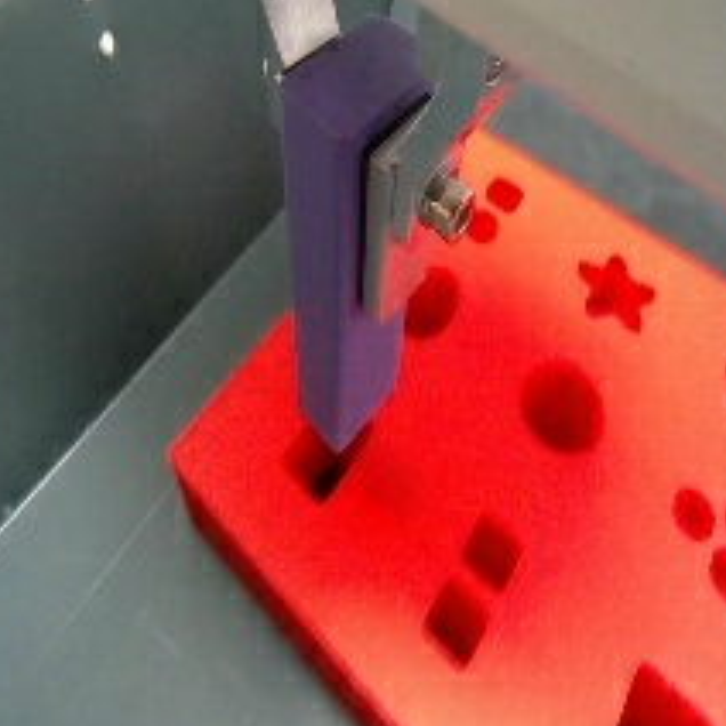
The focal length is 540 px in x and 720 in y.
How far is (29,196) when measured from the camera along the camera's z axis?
222 millimetres

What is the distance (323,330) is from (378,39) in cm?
6.3

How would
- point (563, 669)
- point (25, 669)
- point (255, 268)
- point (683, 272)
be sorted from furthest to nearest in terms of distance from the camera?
point (255, 268)
point (683, 272)
point (25, 669)
point (563, 669)

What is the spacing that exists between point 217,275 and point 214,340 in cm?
3.7

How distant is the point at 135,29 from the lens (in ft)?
0.80

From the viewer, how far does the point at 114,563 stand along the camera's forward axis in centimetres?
24.2

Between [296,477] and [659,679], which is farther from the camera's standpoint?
[296,477]

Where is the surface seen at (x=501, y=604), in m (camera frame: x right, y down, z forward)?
(0.050, 0.065, 0.197)

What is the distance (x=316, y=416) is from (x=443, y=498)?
0.191 feet

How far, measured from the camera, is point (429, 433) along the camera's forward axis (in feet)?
0.74

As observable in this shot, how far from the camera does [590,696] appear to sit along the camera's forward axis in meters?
0.18

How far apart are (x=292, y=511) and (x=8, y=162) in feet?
0.53

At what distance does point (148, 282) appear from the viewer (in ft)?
0.93

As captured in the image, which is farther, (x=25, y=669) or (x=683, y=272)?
(x=683, y=272)

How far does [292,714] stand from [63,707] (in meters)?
0.10

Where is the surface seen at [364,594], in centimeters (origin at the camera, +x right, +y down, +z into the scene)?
(0.0, 6.3, 19.5)

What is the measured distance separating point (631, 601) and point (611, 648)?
17mm

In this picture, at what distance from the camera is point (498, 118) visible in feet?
1.19

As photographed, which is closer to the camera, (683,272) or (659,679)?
(659,679)

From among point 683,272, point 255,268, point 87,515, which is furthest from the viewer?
point 255,268

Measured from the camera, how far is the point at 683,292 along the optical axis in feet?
0.89

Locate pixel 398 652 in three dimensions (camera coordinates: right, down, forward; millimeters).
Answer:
(12, 75, 187)

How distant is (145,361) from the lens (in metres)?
0.29
